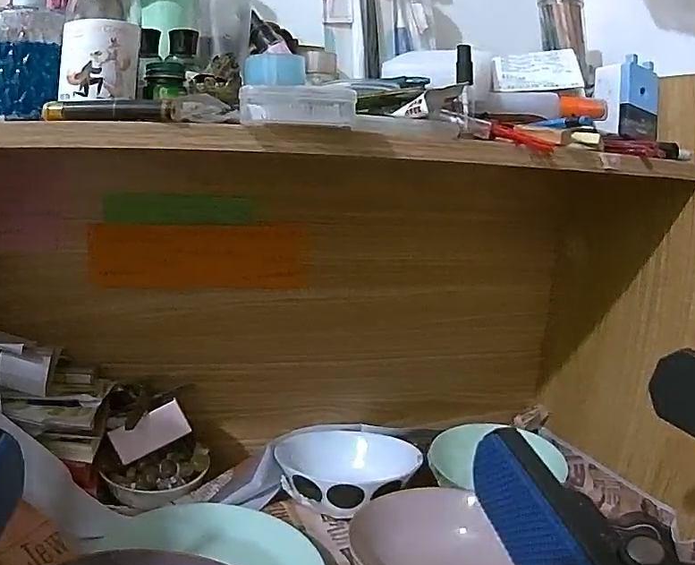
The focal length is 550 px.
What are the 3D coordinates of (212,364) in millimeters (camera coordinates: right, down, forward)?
(-134, 83, 535)

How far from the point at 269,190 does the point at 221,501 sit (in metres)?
0.297

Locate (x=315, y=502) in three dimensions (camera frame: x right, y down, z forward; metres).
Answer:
(-0.024, 0.199, 0.471)

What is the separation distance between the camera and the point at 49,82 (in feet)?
0.934

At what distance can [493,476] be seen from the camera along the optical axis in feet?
0.351

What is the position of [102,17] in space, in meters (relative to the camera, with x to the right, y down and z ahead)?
(-0.143, -0.163, 0.282)

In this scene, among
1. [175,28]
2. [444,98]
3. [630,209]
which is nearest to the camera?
[444,98]

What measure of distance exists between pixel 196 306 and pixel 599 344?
42.7 cm

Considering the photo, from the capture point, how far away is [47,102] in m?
0.287

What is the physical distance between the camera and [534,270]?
2.057 feet

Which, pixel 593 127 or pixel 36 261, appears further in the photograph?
pixel 36 261

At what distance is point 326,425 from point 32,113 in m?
0.435

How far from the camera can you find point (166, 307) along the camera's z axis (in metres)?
0.508

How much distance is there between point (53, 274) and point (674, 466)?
24.51 inches

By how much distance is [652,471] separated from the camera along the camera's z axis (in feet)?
1.515

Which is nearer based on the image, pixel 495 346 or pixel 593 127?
pixel 593 127

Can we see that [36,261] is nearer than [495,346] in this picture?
Yes

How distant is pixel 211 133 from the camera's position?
0.281m

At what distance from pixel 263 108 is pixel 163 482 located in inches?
13.30

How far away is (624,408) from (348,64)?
43.5 cm

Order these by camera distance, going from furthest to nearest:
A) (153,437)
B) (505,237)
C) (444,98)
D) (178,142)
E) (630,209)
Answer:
1. (505,237)
2. (630,209)
3. (153,437)
4. (444,98)
5. (178,142)

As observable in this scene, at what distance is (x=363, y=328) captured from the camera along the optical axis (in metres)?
0.577

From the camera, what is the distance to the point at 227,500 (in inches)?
18.62
